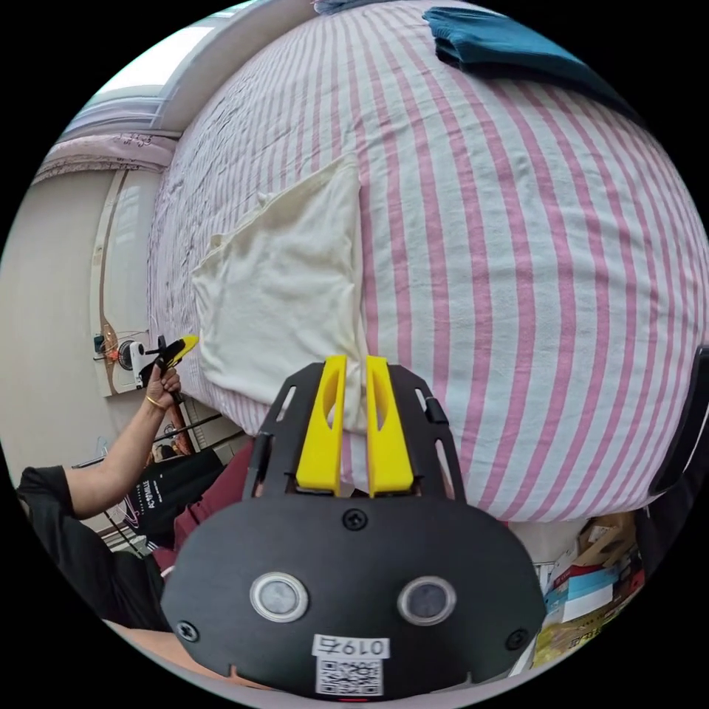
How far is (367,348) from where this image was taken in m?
0.21

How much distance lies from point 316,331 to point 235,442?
1.63 metres

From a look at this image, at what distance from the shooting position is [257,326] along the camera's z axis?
0.966 feet

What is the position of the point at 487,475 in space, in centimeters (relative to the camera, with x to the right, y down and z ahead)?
(12.1, 10.7, 15.3)

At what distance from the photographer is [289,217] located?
8.43 inches

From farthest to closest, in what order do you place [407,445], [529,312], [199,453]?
[199,453]
[529,312]
[407,445]

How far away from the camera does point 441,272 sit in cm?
15.2

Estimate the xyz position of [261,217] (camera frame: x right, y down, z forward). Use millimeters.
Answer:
(-137, -204, 237)

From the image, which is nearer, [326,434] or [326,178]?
[326,434]

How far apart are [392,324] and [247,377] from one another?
0.28 m

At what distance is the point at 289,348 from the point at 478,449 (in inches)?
9.56

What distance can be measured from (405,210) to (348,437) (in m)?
0.24

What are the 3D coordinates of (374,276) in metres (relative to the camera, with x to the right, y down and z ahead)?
(0.016, -0.079, 0.188)

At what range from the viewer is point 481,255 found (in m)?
0.13

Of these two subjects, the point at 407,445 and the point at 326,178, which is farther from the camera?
the point at 326,178

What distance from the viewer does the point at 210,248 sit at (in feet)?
1.07

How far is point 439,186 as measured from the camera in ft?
0.43

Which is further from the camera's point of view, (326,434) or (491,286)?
(491,286)

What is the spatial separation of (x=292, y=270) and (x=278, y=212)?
0.290 ft

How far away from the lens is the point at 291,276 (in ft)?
0.77

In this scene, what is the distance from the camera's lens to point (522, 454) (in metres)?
0.13

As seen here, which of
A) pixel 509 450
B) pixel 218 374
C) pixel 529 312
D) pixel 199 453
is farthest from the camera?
pixel 199 453
